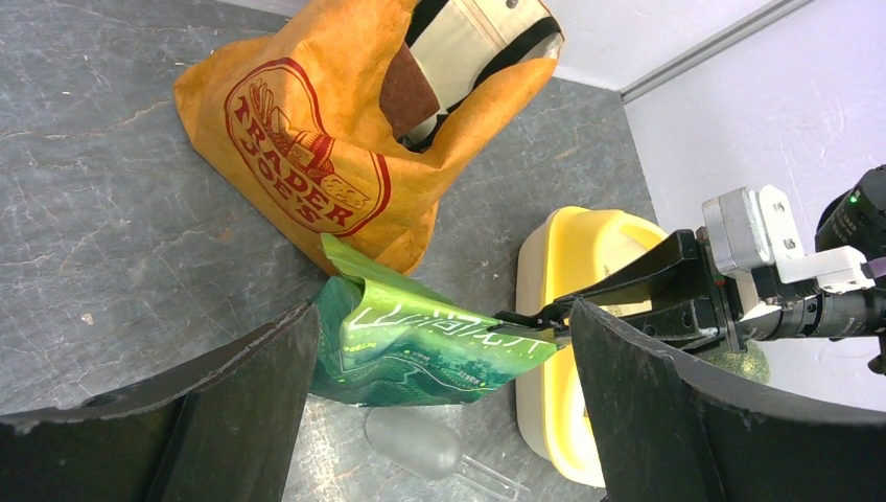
Q: If the robot kept only the right half of the image, would the part of the bag at x=287, y=124 still be visible?
A: no
Q: Pushing the bag at x=287, y=124 from its right side in the image, would it travel toward the middle or the edge of the photo?
A: the edge
